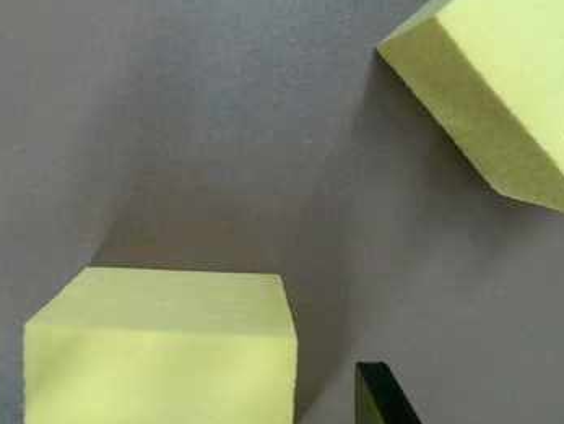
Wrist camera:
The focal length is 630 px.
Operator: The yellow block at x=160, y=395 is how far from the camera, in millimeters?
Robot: Close to 134 millimeters.
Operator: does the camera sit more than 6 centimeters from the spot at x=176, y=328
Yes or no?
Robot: Yes.
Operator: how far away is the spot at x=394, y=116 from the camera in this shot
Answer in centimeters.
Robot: Depth: 19.8 centimeters.
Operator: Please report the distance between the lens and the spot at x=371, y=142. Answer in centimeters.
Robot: I'd say 19.9 centimeters.
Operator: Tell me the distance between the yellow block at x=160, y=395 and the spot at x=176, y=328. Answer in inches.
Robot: About 0.5 inches apart.
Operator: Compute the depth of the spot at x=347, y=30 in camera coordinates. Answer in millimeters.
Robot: Somewhere near 193 millimeters.
